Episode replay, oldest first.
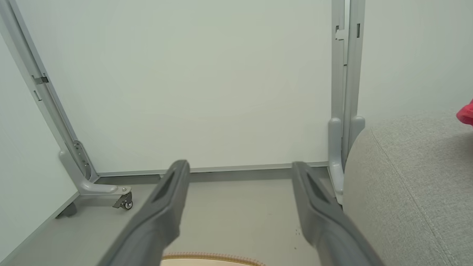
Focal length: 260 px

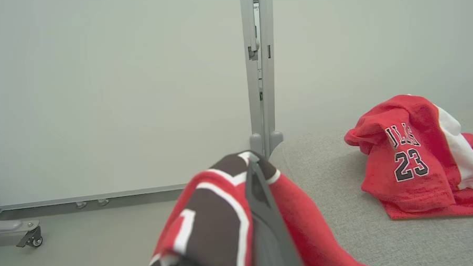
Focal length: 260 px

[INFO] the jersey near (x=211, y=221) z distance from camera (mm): 69
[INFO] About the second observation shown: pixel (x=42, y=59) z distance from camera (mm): 691
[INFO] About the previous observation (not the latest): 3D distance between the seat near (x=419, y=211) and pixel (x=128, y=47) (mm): 836
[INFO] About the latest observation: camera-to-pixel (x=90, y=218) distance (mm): 876
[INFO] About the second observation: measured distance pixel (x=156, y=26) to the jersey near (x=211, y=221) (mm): 720
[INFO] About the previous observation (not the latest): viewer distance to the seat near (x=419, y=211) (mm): 310
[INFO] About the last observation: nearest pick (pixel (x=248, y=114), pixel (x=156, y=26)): pixel (x=156, y=26)
